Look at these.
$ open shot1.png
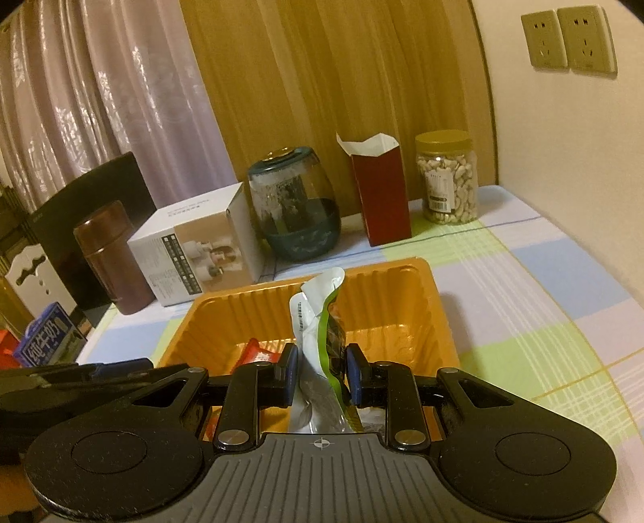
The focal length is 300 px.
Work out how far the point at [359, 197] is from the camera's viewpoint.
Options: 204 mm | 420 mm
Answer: 420 mm
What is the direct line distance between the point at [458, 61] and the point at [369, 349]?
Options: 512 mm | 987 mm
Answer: 512 mm
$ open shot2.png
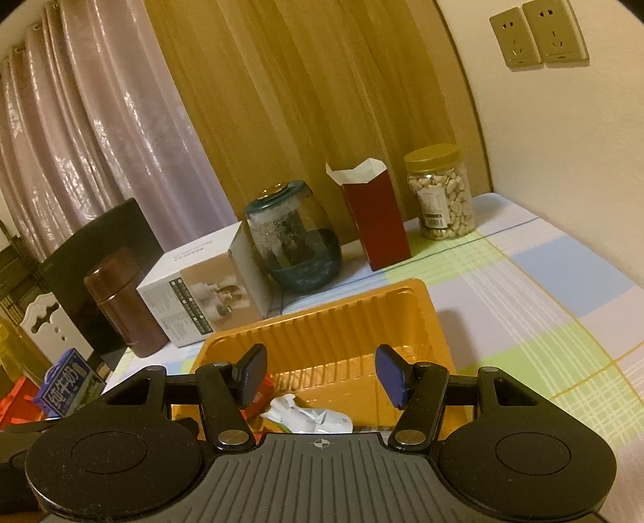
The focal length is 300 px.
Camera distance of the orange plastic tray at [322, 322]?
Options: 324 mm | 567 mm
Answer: 324 mm
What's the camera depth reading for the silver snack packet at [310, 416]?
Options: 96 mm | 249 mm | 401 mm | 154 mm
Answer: 249 mm
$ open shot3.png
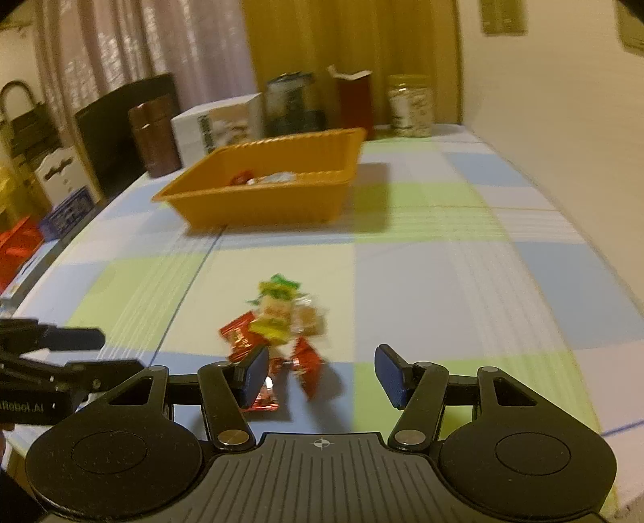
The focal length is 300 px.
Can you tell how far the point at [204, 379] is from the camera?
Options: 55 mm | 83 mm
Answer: 83 mm
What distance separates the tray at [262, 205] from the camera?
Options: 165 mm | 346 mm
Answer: 346 mm
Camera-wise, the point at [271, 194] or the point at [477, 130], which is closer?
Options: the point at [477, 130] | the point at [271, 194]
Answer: the point at [271, 194]
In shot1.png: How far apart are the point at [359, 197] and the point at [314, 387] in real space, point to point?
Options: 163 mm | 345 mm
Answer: 345 mm
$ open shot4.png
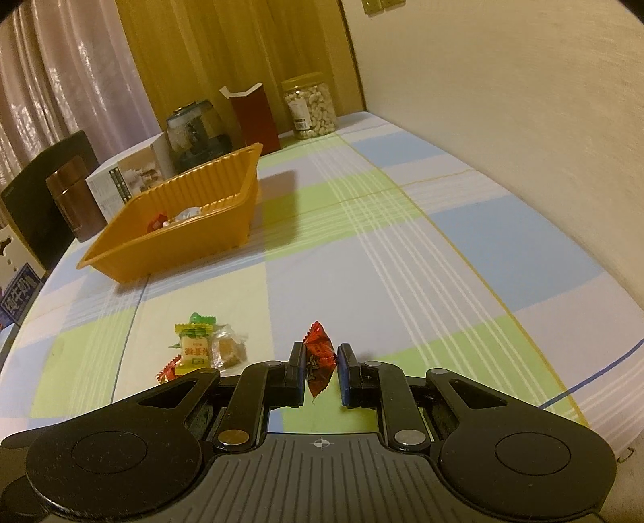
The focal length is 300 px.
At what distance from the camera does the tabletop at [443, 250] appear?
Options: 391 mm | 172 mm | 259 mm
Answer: 259 mm
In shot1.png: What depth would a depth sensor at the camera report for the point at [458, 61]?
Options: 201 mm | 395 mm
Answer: 395 mm
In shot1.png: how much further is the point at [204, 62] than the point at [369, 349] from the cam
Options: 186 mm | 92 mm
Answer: 92 mm
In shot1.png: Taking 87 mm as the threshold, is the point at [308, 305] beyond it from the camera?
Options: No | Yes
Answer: Yes
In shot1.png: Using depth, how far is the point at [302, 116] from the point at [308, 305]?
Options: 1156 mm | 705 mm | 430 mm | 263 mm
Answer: 430 mm
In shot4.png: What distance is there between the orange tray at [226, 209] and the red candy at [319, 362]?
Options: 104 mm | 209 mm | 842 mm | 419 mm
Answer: 209 mm
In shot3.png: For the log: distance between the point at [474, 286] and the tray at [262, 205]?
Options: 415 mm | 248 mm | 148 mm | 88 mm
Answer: 248 mm
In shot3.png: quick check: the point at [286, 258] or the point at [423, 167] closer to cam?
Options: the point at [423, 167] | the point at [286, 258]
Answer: the point at [286, 258]
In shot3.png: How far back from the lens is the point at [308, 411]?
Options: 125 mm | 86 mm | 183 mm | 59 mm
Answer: 183 mm
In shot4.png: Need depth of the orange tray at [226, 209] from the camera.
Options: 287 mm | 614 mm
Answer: 287 mm
